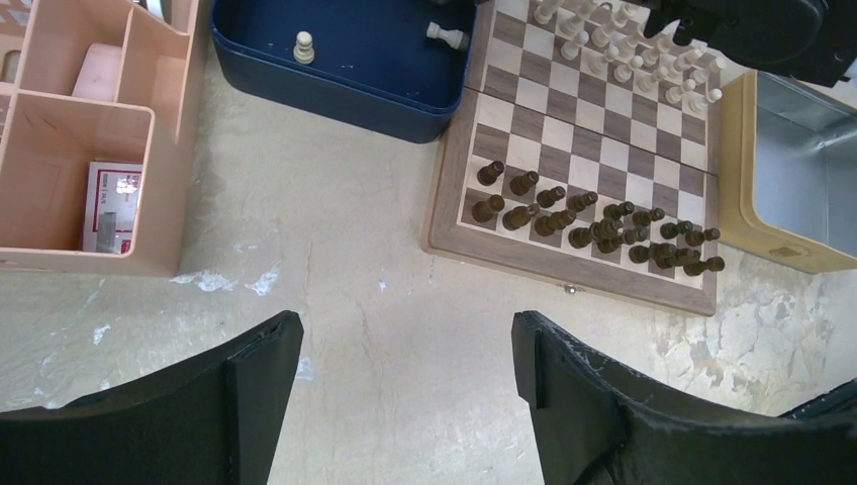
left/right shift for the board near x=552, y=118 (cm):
right: 11.4
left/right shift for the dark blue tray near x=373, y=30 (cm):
left: 4.6
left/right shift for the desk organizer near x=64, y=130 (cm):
left: 21.3
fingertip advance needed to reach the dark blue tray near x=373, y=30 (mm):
318
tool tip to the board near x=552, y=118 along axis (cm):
26.9
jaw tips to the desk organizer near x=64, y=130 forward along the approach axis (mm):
143
